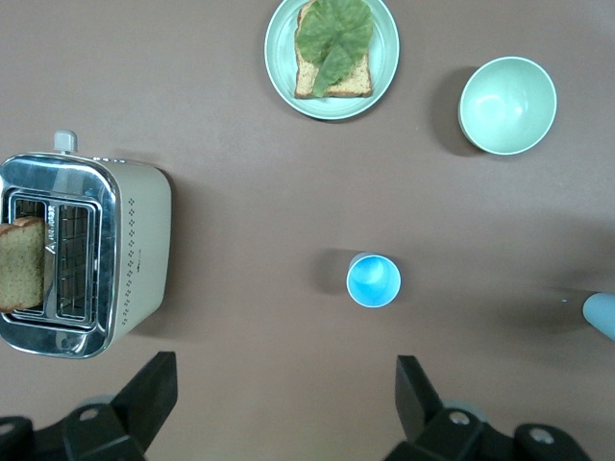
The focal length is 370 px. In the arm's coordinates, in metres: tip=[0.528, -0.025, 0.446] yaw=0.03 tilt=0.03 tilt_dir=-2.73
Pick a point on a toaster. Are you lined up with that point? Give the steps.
Toaster: at (103, 208)
Spot straight below the gripper: (311, 245)
Error right in the image ≈ -0.238 m
Error up in the image ≈ 0.071 m
Image right, in the arm's axes = (cos(yaw), sin(yaw)) = (cos(0.03), sin(0.03)) = (1.000, 0.030)
Image up, in the arm's axes = (-sin(yaw), cos(yaw)) = (-0.030, 1.000)
Move = error right · image right + error up · image up = -0.238 · (1.000, 0.030) + 0.071 · (-0.030, 1.000) = (-0.240, 0.064) m
New position = tip + move = (0.528, -0.025) + (-0.240, 0.064) = (0.288, 0.039) m
Length of the move = √((-0.240)² + 0.064²) = 0.248 m
Lined up (within 0.02 m)? 0.248 ≥ 0.02, so no
